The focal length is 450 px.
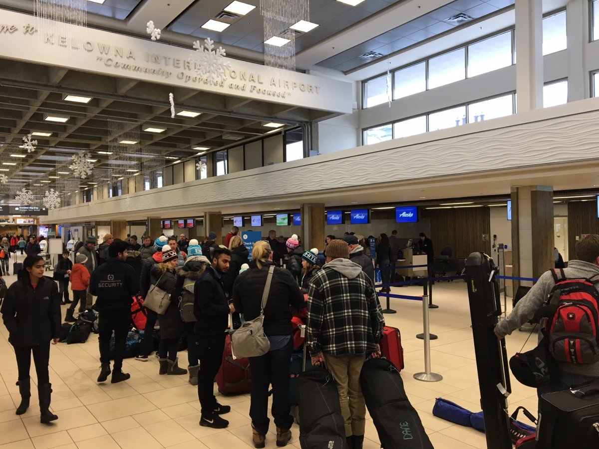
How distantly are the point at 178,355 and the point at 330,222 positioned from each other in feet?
39.2

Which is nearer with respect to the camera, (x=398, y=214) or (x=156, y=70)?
(x=156, y=70)

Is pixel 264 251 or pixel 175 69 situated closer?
pixel 264 251

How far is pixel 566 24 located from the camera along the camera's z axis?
11352 millimetres

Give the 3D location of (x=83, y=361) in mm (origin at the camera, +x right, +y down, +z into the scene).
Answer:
(-3159, 2005, 6539)

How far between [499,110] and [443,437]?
1140 centimetres

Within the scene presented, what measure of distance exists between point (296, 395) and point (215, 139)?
646 inches

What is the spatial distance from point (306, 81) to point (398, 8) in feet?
9.53

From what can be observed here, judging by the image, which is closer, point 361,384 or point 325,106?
point 361,384

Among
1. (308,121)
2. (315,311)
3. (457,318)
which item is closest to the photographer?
(315,311)

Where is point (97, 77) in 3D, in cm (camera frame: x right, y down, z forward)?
(-509, -370, 1123)

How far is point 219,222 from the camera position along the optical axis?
20.5 m

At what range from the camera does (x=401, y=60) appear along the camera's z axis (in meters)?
15.1

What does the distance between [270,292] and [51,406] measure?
300 centimetres

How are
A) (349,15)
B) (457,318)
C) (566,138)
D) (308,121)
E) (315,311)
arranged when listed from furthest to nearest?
(308,121)
(349,15)
(457,318)
(566,138)
(315,311)

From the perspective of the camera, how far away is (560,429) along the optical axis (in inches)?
97.7

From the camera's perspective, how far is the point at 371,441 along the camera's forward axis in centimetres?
383

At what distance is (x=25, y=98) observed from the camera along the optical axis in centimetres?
1176

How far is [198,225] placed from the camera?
92.0 ft

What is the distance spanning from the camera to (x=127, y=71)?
933 centimetres

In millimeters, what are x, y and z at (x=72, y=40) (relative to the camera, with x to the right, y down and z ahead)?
(-4372, -3537, 8594)

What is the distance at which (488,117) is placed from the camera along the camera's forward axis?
13258 mm

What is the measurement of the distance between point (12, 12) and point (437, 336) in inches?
373
